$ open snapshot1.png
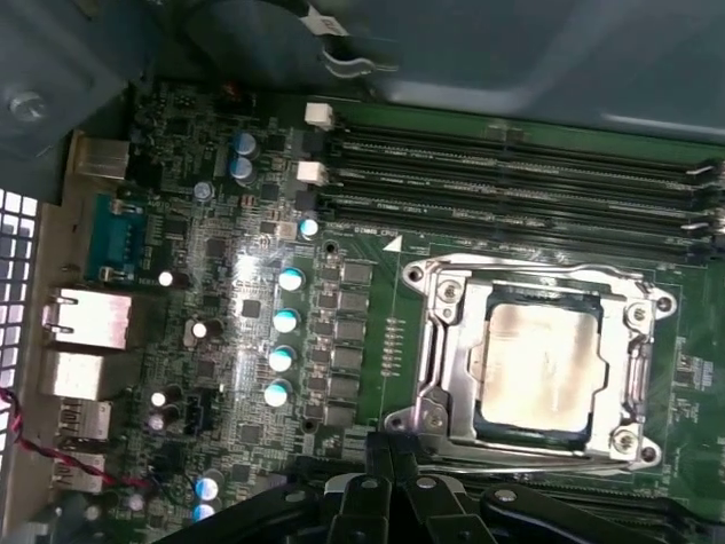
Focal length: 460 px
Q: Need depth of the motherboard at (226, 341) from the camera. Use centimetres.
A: The camera is separated from the motherboard at (226, 341) by 17 cm.
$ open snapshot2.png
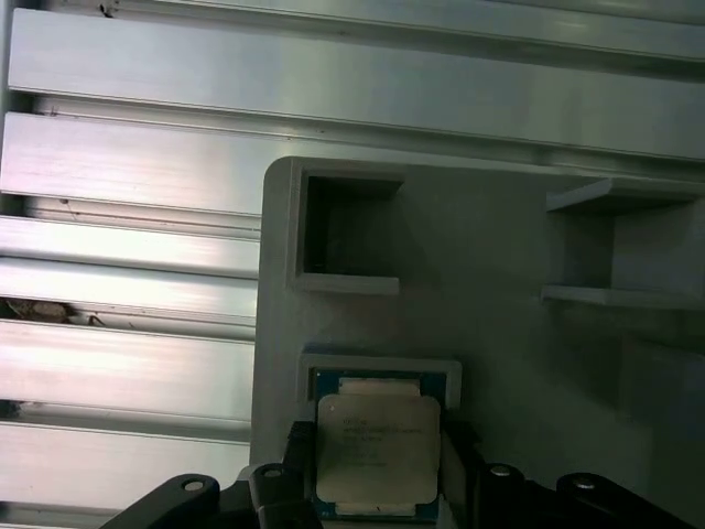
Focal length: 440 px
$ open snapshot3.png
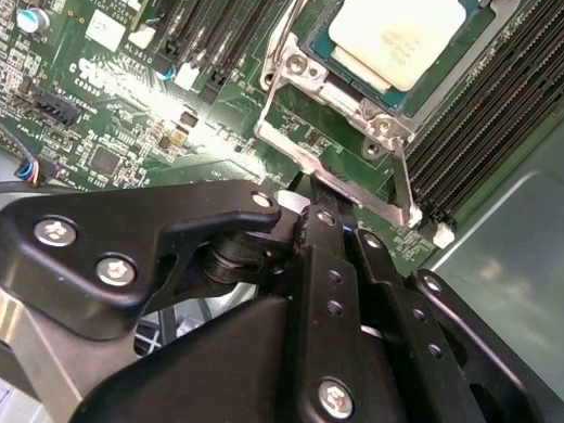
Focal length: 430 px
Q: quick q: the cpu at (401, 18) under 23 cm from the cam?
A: yes
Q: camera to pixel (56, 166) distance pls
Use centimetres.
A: The picture puts pixel (56, 166) at a depth of 21 cm.
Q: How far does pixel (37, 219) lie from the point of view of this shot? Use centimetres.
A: Along the camera's viewing axis, pixel (37, 219) is 7 cm out.
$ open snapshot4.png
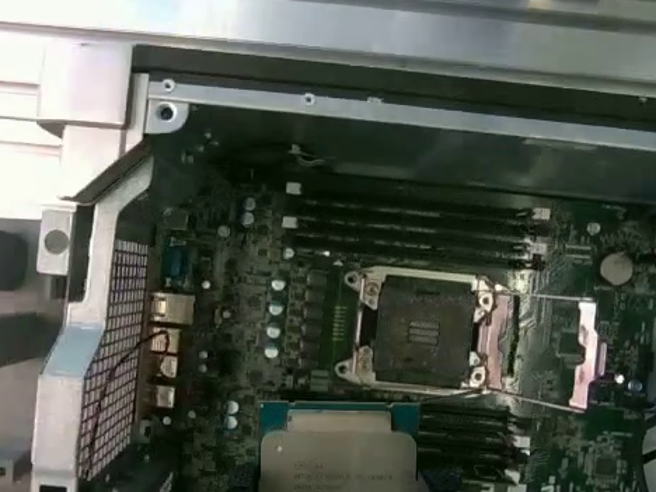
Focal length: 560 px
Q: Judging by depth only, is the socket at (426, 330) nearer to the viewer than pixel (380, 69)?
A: no
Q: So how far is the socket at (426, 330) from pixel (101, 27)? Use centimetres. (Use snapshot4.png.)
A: The 3D distance between the socket at (426, 330) and pixel (101, 27) comes to 30 cm.
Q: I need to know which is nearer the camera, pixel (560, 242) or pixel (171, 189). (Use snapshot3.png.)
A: Checking pixel (560, 242) against pixel (171, 189), the one with less depth is pixel (171, 189).
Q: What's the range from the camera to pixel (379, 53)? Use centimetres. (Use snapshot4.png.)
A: From where the picture was taken, pixel (379, 53) is about 39 cm away.
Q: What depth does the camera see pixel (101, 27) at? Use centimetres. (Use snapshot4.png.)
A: The z-distance from the camera to pixel (101, 27) is 38 cm.
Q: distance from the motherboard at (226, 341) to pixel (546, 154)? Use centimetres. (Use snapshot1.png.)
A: The motherboard at (226, 341) and pixel (546, 154) are 14 cm apart.
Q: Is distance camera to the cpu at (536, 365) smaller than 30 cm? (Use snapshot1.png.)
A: yes
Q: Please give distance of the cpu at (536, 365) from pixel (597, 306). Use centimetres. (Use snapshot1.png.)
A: Between the cpu at (536, 365) and pixel (597, 306), the distance is 3 cm.
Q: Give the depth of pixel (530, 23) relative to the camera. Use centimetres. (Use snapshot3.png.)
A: Measured from the camera, pixel (530, 23) is 17 cm away.
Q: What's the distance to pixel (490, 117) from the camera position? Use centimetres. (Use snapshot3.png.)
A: Along the camera's viewing axis, pixel (490, 117) is 19 cm out.
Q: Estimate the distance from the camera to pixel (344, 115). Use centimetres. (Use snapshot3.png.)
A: Looking through the camera, pixel (344, 115) is about 19 cm away.
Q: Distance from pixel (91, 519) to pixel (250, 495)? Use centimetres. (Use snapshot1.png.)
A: The distance from pixel (250, 495) to pixel (91, 519) is 5 cm.
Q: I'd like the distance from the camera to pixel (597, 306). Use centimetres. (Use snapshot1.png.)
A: From where the picture was taken, pixel (597, 306) is about 17 cm away.
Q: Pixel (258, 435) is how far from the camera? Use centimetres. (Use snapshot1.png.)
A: Pixel (258, 435) appears at a camera distance of 17 cm.
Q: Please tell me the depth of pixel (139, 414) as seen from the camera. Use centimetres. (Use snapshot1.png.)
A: The range from the camera to pixel (139, 414) is 17 cm.
